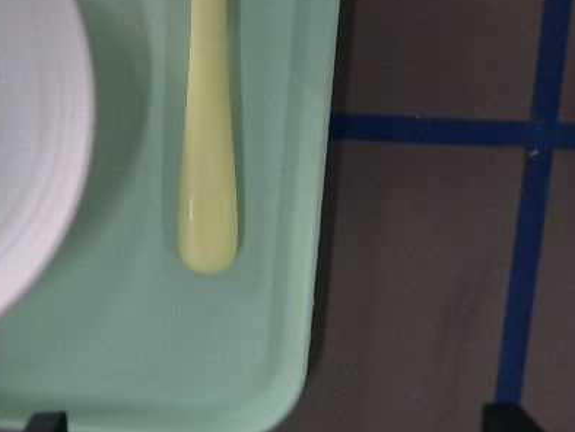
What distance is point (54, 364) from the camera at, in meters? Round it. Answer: 0.26 m
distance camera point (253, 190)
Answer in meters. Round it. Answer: 0.25 m
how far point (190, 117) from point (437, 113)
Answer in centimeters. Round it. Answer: 9 cm
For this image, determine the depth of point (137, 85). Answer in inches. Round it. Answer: 9 in
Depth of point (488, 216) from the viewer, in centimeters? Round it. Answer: 25 cm
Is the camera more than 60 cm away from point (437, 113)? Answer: No
